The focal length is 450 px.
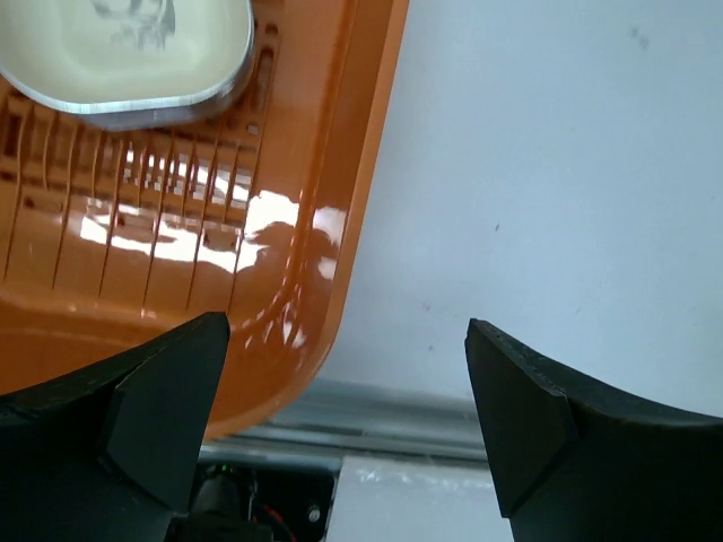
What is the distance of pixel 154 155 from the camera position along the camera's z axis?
331 millimetres

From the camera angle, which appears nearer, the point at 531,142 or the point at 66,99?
the point at 66,99

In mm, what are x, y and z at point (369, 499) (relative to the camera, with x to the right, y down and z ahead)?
(8, 211, 414)

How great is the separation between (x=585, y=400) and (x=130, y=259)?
336mm

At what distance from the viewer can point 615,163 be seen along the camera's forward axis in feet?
1.445

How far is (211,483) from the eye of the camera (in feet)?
1.170

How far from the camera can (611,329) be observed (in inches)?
18.18

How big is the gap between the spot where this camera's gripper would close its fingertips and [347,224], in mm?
85

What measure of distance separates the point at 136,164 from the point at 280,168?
107mm

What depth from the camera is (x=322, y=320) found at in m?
0.232

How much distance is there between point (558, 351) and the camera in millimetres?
450

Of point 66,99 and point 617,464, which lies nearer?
point 617,464

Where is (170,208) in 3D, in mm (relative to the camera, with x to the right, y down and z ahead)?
(-146, -51, 338)

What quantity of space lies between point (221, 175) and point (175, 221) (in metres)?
0.050

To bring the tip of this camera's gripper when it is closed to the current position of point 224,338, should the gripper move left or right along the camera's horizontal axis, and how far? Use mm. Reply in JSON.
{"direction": "left", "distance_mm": 40}

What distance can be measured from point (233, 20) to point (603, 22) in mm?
357

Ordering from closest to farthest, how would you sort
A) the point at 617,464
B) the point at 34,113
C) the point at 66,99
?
the point at 617,464, the point at 66,99, the point at 34,113

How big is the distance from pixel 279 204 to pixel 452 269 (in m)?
0.169

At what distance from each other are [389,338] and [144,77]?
0.277 metres

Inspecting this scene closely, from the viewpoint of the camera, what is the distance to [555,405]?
79 mm

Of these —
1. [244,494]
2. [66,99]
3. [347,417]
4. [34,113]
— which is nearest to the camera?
[66,99]

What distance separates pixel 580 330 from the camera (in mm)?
453

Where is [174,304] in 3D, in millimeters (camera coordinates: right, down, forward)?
(-146, 23, 344)

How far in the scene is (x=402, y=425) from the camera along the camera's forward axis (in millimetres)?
426

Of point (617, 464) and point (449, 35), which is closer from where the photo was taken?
point (617, 464)

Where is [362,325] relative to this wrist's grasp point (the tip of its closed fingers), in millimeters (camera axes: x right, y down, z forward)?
(7, 29, 252)

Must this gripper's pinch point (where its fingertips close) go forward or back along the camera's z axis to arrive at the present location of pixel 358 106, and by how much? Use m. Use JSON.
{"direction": "forward", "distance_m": 0.105}
